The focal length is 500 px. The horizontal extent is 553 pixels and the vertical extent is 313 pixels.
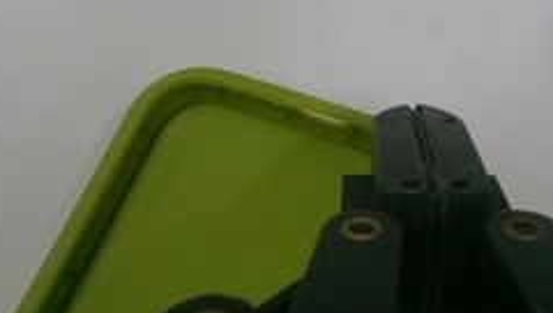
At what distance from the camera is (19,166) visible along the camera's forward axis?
0.12 m

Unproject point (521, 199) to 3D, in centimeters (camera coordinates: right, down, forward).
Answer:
(5.8, 1.0, 11.1)

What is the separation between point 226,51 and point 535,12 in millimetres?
85

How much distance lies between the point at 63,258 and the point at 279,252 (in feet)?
0.15

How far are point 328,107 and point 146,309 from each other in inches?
2.33

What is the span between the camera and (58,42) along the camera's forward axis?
5.26 inches

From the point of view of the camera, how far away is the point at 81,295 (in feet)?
0.37

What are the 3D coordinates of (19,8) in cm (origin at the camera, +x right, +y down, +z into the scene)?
(-6.5, -3.9, 13.8)

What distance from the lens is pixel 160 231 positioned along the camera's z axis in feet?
0.39

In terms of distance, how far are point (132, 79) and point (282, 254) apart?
0.06 meters

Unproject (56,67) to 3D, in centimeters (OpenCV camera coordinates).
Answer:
(-5.3, -2.2, 13.1)

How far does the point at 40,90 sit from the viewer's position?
0.13 metres

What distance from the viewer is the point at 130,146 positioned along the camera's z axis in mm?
122

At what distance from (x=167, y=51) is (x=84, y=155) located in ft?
0.10

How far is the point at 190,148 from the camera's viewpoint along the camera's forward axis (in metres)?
0.12

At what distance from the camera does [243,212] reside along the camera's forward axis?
0.12 m

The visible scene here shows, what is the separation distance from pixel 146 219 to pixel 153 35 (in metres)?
0.05

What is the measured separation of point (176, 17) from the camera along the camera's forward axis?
134mm
